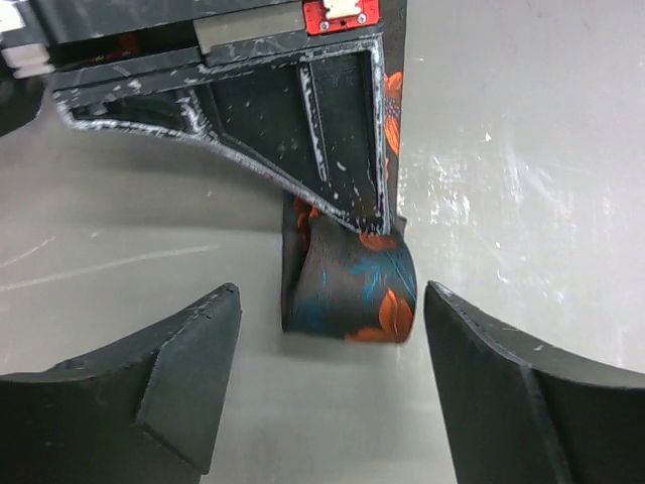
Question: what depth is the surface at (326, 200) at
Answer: 15.3 centimetres.

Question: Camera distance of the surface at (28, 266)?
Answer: Roughly 17.1 centimetres.

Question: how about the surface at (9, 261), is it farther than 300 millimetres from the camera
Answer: no

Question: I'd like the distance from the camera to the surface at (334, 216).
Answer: It's about 15.6 centimetres away.

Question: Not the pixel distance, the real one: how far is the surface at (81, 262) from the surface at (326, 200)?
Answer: ~11.3 centimetres

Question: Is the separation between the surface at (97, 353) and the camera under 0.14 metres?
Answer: yes

